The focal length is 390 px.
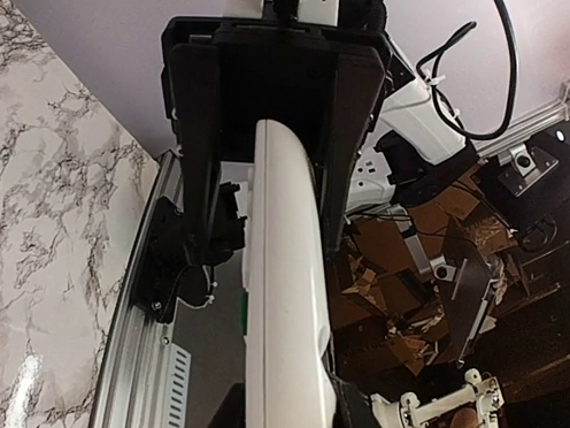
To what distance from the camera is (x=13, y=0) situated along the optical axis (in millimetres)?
436

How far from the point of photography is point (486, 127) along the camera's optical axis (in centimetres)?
65.0

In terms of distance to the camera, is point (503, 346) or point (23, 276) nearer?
point (23, 276)

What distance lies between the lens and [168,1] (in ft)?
1.60

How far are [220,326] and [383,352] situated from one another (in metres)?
2.79

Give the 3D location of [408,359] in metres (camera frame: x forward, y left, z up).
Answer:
(3.271, -1.123, -1.338)

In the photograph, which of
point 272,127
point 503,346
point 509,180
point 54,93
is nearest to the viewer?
point 272,127

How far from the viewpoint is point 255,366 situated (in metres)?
0.08

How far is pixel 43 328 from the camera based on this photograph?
32.0 centimetres

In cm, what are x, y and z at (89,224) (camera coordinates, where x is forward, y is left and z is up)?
(43.6, 24.1, -1.5)

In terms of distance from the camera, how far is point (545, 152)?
0.65 m

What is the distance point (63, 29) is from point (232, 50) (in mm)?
524

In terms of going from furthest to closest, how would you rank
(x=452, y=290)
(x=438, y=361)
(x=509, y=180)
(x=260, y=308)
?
(x=438, y=361) → (x=452, y=290) → (x=509, y=180) → (x=260, y=308)

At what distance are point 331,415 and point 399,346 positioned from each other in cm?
332.8

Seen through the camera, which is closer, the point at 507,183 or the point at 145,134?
the point at 145,134

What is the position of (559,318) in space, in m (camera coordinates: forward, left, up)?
(3.775, -3.297, -1.291)

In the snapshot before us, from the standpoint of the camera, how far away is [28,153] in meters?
0.38

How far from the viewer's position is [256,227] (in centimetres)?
10.4

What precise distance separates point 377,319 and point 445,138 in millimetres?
2646

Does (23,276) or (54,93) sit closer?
(23,276)

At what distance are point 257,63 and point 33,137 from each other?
38.9 cm

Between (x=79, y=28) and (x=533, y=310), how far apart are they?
4745 mm

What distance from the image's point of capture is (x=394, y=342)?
3019mm
